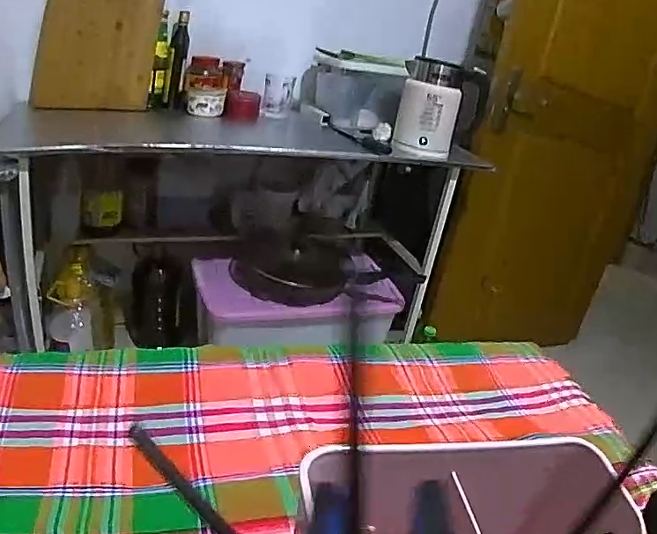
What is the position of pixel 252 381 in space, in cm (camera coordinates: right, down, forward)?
(-6.6, 9.7, 45.7)

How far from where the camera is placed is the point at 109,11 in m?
1.200

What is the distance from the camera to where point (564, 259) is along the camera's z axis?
5.888ft

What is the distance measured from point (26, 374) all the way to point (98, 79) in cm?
107.8

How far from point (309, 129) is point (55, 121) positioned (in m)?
0.631

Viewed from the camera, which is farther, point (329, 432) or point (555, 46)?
point (555, 46)

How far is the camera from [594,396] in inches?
69.41

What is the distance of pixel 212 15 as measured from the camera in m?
1.352

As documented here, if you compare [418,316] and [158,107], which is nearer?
[158,107]

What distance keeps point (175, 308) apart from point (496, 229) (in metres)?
0.993

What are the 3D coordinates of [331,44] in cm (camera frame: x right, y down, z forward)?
(-0.1, -66.3, 151.5)

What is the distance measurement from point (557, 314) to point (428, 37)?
1122 mm

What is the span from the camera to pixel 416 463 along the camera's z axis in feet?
0.707

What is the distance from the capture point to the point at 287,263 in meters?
1.393

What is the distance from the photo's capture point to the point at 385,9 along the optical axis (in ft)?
4.968

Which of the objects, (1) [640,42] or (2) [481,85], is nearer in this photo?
(2) [481,85]

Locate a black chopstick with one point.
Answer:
(353, 459)

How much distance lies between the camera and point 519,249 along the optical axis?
167.7cm
